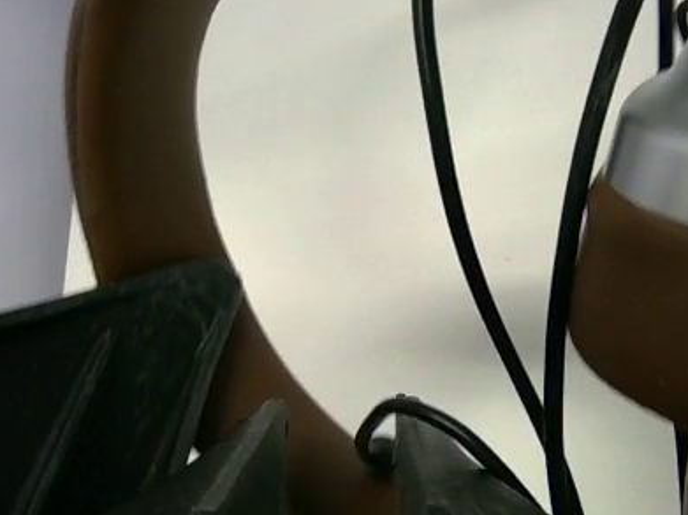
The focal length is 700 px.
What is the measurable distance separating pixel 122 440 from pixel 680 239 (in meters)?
0.111

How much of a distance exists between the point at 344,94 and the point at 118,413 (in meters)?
0.252

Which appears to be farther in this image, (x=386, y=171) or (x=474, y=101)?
(x=386, y=171)

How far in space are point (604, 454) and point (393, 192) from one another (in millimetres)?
151

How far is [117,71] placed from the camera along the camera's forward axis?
0.466 feet

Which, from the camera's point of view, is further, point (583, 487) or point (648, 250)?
point (583, 487)

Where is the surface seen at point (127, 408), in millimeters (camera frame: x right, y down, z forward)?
(-46, 32, 146)

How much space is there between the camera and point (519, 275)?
0.271 meters

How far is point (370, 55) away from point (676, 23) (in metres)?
0.150

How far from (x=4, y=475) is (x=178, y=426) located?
0.116 ft

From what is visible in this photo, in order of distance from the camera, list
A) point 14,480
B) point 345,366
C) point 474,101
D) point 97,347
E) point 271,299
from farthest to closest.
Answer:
point 271,299
point 345,366
point 474,101
point 97,347
point 14,480

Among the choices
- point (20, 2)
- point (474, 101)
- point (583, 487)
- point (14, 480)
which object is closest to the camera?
point (14, 480)

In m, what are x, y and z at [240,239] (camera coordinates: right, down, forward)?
(-0.059, -0.009, 0.404)

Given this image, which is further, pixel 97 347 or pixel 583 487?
pixel 583 487

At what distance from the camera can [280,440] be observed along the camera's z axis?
141 millimetres

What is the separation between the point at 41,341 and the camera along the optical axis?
0.469ft

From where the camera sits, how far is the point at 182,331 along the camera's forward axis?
6.33 inches

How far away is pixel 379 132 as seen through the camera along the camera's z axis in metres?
0.341

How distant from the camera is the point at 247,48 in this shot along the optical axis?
434 millimetres

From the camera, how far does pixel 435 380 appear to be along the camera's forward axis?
0.950ft

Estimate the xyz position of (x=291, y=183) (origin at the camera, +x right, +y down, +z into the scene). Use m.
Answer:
(-0.028, -0.039, 0.381)

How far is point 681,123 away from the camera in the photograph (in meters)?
0.092
